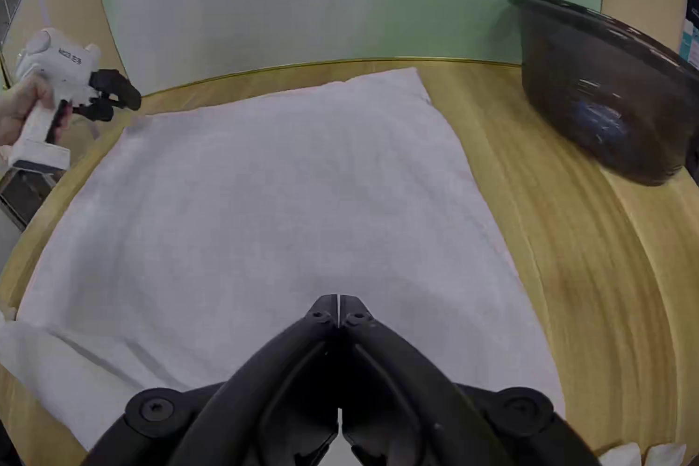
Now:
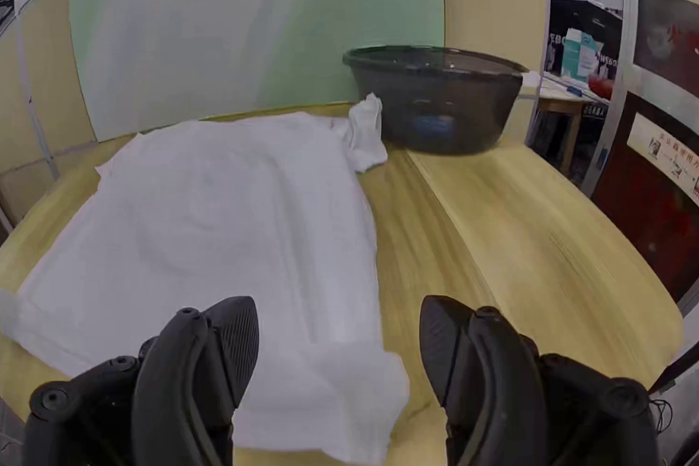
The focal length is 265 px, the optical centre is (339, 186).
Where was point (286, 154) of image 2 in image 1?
[437, 152]
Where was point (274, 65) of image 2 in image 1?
out of view
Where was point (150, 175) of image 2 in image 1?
[194, 164]
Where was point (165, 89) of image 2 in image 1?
[220, 30]
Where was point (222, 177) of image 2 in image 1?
[322, 189]
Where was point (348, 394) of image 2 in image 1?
out of view
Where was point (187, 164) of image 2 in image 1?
[254, 150]
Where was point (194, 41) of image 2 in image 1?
out of view
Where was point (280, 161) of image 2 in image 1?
[431, 167]
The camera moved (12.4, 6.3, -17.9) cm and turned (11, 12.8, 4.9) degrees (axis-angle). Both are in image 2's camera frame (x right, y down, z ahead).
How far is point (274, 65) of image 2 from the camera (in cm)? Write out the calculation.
Match in image 1: out of view, so can't triangulate
Depth by eye ≈ 62.2 cm
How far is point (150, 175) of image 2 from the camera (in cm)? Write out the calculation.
Match in image 1: (194, 164)
Lens distortion: too large to triangulate
Depth by eye ≈ 41.5 cm
